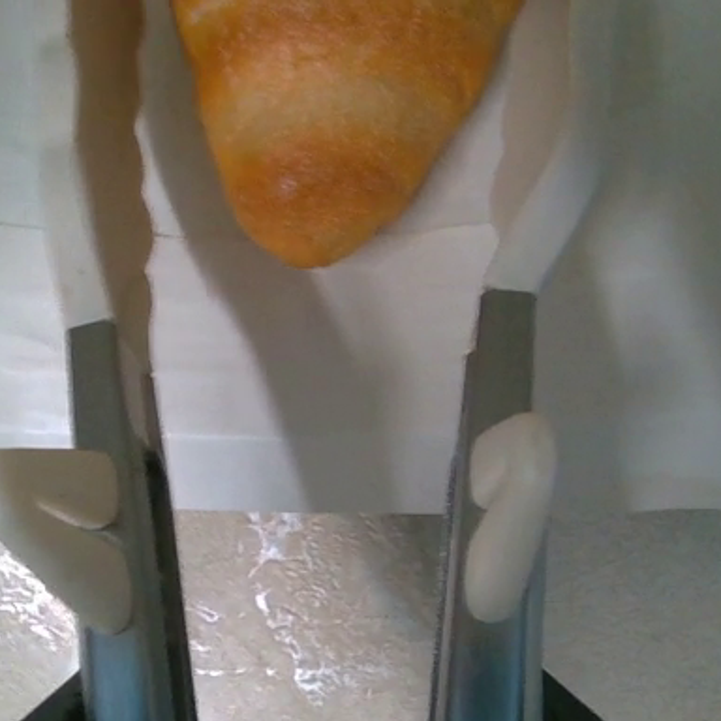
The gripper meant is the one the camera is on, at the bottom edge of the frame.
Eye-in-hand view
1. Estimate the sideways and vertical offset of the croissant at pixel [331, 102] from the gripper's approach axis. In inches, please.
0.1 inches right, 2.6 inches up
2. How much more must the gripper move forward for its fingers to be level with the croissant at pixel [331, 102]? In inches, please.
About 2.9 inches
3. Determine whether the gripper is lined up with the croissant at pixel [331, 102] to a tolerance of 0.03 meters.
No
